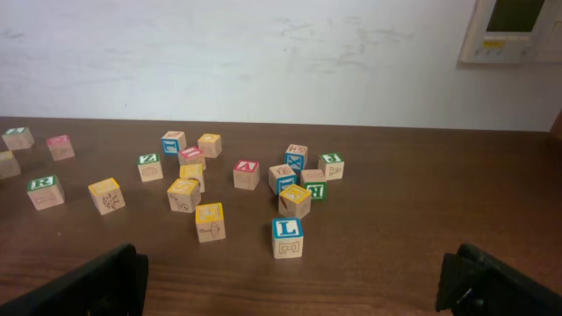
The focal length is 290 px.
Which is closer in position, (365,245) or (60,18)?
(365,245)

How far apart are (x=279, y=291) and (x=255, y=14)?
19.09 inches

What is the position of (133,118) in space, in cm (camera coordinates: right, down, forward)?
(-33.3, -9.0, 65.3)

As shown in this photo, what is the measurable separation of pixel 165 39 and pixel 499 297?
63.0 centimetres

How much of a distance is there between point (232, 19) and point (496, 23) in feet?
1.656

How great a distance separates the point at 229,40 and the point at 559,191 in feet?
2.020

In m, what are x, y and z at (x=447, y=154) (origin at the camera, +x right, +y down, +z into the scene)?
(0.318, -0.006, 0.533)

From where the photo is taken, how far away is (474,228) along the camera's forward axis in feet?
1.162

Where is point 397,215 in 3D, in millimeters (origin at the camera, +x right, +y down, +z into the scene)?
(157, 77, 374)

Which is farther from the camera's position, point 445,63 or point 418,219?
point 445,63

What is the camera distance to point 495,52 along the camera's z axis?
0.564 meters

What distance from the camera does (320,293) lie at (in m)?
0.272

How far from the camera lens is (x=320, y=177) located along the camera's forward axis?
15.45 inches

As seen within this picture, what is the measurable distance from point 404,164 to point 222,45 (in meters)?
0.414

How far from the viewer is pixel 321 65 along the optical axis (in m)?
0.585

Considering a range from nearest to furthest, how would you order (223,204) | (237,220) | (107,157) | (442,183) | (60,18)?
1. (237,220)
2. (223,204)
3. (442,183)
4. (107,157)
5. (60,18)

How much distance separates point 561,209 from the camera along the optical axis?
1.302 feet

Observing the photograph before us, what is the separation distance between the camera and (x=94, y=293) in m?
0.072

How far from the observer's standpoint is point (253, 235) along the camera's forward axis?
33.8 centimetres

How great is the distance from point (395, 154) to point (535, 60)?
360mm

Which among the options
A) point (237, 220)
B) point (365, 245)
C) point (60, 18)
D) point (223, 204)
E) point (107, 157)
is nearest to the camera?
point (365, 245)

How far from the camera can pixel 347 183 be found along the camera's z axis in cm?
43.7

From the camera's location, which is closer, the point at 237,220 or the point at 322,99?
the point at 237,220
